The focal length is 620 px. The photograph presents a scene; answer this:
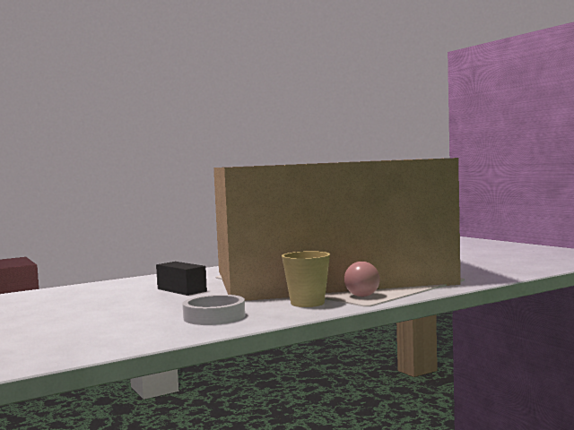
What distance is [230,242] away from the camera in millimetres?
1008

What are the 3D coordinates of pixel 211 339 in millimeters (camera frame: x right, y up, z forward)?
(-98, -161, 797)

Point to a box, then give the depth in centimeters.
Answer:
(181, 278), 108.3 centimeters

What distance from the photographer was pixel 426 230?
1.065m

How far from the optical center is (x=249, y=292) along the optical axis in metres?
1.020

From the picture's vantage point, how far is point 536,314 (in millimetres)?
1537

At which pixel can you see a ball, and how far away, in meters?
(361, 279), 0.976 meters

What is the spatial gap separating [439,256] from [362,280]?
177 mm

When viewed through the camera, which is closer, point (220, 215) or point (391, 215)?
point (391, 215)

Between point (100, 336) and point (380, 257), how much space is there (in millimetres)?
476

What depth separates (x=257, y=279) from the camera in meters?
1.020

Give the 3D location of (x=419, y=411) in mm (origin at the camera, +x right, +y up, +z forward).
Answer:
(583, -869, 2751)

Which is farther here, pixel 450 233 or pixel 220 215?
pixel 220 215

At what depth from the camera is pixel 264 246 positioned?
40.08 inches

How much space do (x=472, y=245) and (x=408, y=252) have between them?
55.8 cm

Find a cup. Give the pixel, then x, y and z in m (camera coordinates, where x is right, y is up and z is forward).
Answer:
(306, 277), at (0.029, -0.095, 0.946)

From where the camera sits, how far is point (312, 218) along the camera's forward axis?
1029mm

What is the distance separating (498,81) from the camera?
5.189 feet

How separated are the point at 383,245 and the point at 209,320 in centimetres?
34.2
